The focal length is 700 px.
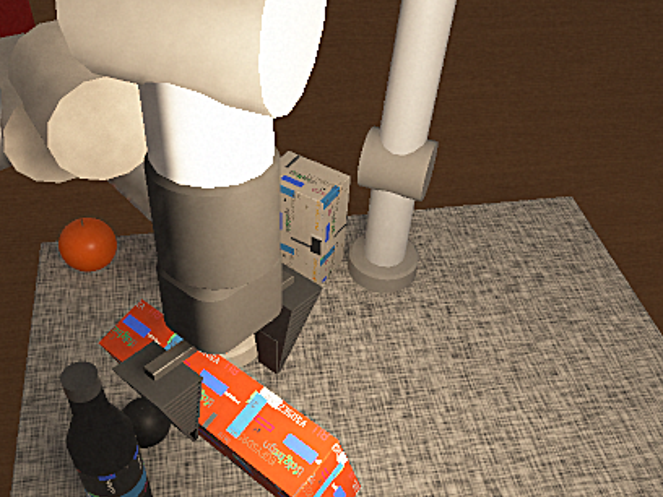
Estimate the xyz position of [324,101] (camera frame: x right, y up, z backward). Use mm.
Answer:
(-30, 588, -2858)

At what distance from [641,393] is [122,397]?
64.2 centimetres

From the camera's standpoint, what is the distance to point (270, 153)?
12.76 inches

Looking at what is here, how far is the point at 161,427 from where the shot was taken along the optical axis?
2.505 ft

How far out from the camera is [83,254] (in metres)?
0.934

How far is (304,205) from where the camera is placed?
89.4 cm

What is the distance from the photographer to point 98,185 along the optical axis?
2408mm

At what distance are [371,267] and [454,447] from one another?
27.4cm

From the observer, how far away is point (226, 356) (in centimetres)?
84.7

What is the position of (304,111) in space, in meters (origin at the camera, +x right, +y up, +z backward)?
(-0.106, 0.538, -2.800)

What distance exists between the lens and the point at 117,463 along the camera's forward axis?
0.636 m

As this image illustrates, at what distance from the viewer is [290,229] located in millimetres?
938

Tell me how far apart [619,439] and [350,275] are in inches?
16.02

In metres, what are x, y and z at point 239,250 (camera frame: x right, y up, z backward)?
(-0.043, -0.001, -0.333)

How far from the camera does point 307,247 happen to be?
3.084 ft
